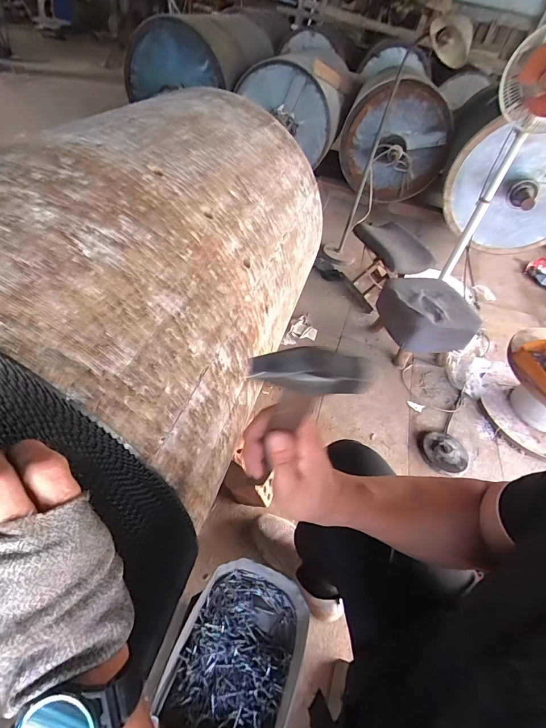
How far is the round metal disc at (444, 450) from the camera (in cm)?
113.6
